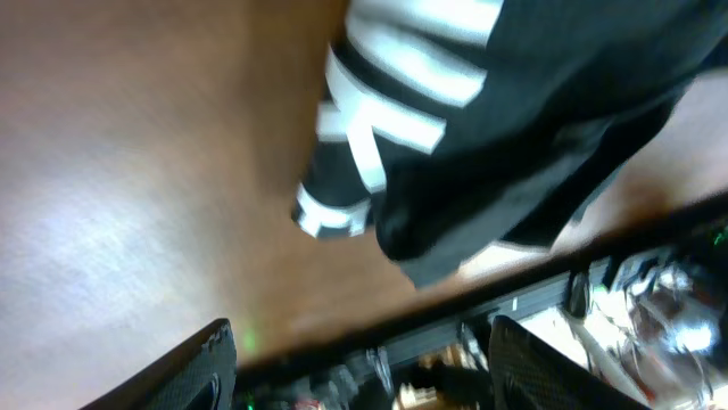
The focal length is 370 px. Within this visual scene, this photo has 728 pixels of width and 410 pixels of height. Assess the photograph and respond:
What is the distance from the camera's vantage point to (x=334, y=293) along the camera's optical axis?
0.331 metres

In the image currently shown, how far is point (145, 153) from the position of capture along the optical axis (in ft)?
0.669

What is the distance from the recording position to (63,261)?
23.6 centimetres

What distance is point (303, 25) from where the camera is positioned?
18.2 centimetres

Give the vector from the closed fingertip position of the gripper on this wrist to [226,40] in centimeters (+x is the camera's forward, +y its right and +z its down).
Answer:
(8.3, -6.6, -11.4)

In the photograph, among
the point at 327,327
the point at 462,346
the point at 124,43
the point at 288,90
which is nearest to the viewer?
the point at 124,43

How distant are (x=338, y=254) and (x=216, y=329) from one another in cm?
21.4

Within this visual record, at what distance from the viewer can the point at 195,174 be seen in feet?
0.724

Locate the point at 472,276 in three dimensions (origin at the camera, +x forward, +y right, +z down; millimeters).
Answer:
(371, 108, 70)

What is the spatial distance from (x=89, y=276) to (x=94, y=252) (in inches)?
0.96

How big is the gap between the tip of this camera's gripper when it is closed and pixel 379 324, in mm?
304

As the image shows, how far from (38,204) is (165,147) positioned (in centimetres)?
8.0

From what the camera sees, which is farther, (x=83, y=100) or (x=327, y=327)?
(x=327, y=327)

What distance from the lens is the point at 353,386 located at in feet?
1.307

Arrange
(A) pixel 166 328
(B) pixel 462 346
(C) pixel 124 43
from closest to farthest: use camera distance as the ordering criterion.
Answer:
(C) pixel 124 43
(A) pixel 166 328
(B) pixel 462 346

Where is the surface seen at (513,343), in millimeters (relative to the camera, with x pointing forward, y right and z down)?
(81, 33, 30)

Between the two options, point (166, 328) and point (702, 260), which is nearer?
point (166, 328)

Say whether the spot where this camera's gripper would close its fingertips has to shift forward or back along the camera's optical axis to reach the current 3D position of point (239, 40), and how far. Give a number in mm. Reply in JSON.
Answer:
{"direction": "forward", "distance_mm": 84}

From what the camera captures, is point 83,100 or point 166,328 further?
point 166,328

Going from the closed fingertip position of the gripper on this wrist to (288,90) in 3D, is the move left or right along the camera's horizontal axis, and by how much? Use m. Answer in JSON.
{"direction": "left", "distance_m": 0.041}

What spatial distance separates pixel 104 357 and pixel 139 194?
183 mm

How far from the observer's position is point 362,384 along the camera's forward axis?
0.401 m

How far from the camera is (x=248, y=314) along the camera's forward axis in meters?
0.320

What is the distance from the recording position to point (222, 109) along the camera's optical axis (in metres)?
0.199

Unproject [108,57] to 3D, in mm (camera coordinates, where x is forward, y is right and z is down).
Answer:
(170, -120, -69)

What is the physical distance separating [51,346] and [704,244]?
1.996 feet

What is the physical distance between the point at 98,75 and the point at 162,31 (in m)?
0.038
